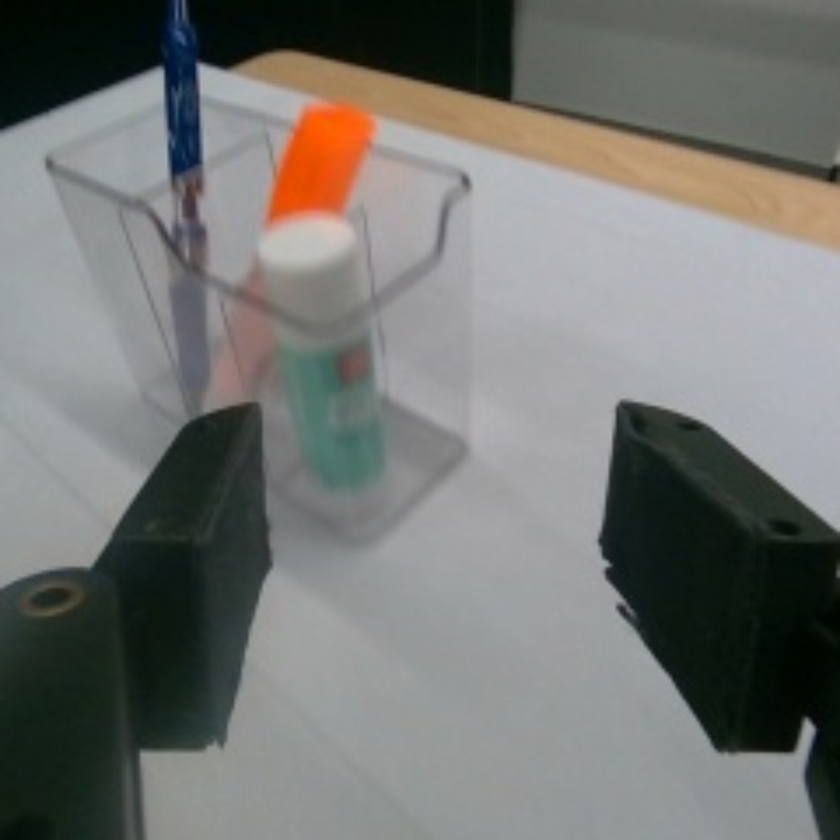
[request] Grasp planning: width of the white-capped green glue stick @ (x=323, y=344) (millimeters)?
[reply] 23
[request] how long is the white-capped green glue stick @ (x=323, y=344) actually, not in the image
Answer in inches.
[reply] 3.2
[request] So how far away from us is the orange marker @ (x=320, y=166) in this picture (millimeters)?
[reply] 213
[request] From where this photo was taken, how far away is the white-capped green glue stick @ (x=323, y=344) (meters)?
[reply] 0.183
